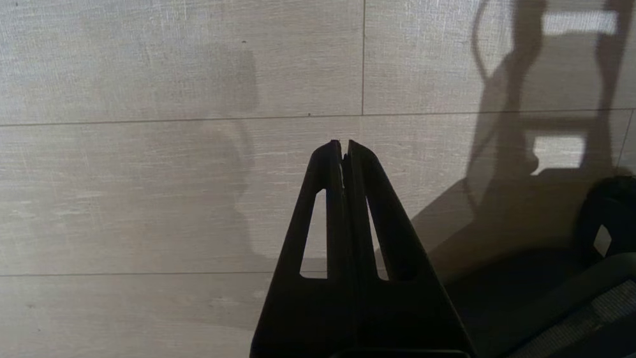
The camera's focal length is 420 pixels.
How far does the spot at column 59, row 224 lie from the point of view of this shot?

19.1 in

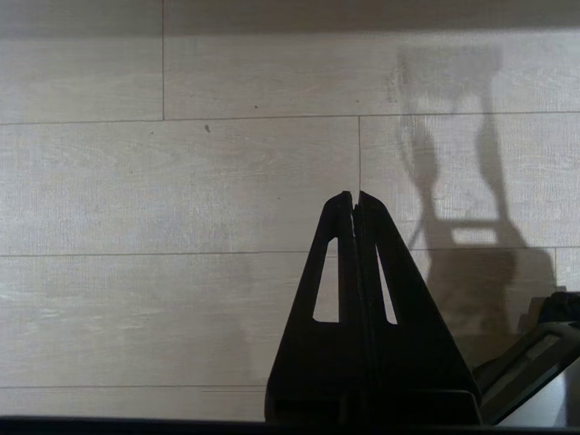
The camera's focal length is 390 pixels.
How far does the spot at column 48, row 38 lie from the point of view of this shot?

24.0 in

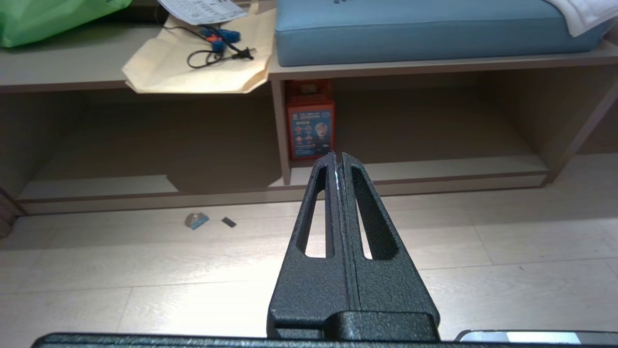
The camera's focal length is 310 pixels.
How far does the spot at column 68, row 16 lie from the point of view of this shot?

29.6 in

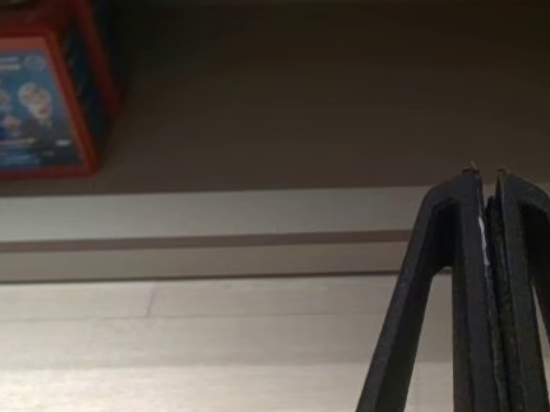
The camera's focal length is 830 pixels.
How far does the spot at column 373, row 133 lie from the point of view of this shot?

41.2 in

